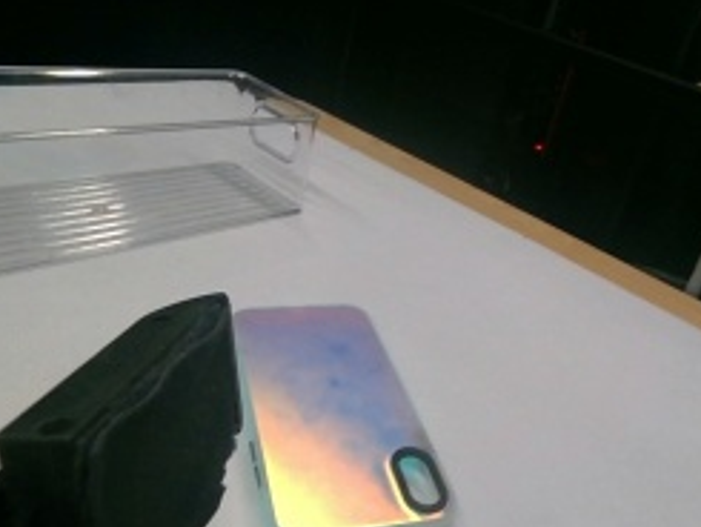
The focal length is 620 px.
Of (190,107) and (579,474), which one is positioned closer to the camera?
(579,474)

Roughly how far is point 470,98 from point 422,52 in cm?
17.4

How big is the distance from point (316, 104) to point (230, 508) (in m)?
1.579

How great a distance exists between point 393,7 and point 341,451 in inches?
61.00

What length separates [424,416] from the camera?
30.1 centimetres

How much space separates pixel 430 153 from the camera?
1.749 meters

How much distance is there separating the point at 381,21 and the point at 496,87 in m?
0.346

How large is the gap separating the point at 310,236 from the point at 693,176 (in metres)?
1.871

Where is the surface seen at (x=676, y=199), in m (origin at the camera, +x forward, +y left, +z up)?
(1.947, -1.092, 0.219)

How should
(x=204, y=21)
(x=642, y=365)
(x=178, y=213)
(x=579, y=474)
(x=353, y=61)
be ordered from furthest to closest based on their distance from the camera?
(x=353, y=61) > (x=204, y=21) > (x=178, y=213) > (x=642, y=365) > (x=579, y=474)

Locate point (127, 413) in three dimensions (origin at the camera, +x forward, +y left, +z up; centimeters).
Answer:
(6.7, 2.2, -1.5)

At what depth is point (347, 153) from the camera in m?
0.599

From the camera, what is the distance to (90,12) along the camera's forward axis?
1.288 meters

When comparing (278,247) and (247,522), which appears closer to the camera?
(247,522)

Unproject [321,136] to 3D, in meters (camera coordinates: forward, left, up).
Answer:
(0.628, 0.025, 0.125)

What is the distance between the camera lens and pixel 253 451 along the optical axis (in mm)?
262

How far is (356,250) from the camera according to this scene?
1.424ft

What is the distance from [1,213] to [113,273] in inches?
3.35

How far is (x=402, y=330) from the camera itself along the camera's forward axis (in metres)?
0.360

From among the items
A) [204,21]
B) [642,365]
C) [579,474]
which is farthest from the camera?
[204,21]

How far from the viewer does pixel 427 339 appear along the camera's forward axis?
0.356 metres

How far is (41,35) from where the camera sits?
125.2 centimetres
